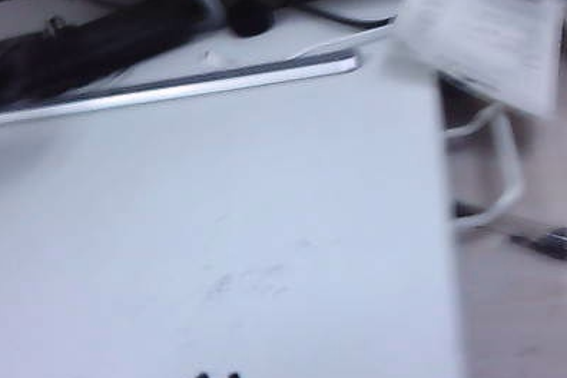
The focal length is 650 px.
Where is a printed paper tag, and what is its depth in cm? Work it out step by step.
Position in the image: (487, 32)
Opposite edges: (399, 16), (559, 59)
Size in pixels = √((559 − 399)² + (59 − 16)²) = 166 px
Real size ≈ 11.0 cm
Depth = focal length × real size / size in pixels = 650 × 11.0 / 166 = 43.1 cm
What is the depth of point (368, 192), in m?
0.316
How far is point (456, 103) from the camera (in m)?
0.446
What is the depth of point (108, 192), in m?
0.378
